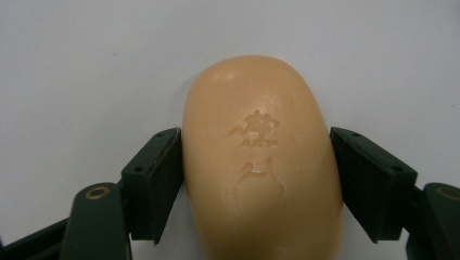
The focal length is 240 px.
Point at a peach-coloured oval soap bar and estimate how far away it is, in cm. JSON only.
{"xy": [263, 183], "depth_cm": 7.2}
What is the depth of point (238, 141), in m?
0.077
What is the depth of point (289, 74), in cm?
8.8
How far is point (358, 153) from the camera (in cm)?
7.4
